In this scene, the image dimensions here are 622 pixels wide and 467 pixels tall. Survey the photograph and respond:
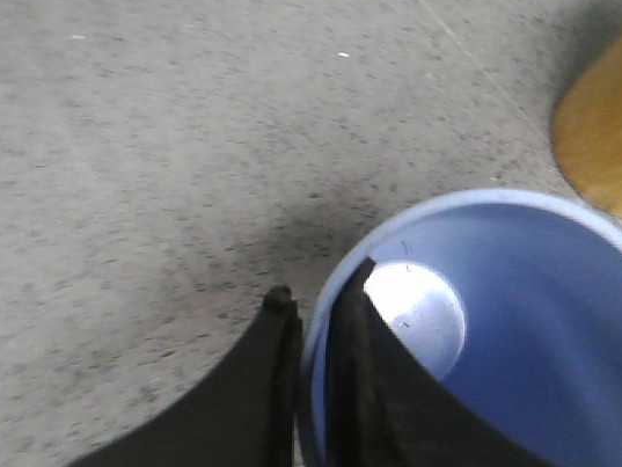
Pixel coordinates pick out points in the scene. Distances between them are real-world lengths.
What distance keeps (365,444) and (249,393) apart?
0.017 metres

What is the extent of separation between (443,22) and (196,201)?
0.157 m

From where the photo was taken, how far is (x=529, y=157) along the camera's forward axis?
0.273 metres

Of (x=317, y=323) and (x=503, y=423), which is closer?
(x=317, y=323)

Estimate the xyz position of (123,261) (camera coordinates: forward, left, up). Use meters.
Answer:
(0.259, 0.084, -0.012)

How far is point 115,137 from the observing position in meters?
0.274

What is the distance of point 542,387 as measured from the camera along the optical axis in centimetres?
15.5

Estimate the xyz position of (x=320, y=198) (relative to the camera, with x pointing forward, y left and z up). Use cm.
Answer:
(26.7, -0.4, 1.6)

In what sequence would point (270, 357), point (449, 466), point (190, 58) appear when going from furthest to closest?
point (190, 58) → point (270, 357) → point (449, 466)

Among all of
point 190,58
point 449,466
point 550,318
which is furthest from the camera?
point 190,58

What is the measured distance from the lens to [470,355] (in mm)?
182

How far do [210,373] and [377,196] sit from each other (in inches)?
7.55

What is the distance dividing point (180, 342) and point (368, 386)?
0.182m

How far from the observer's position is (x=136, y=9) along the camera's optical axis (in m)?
0.292

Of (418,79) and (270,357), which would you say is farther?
(418,79)

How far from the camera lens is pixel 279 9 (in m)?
0.293

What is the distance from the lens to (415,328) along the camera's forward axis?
0.188 meters

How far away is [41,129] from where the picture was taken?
0.275 metres

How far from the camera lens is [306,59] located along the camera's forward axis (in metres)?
0.286

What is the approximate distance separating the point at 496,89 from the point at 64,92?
21.4 centimetres

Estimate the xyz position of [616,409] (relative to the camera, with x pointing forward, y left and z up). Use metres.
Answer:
(0.133, -0.071, -0.041)

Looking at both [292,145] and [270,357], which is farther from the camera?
[292,145]

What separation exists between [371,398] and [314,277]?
177mm
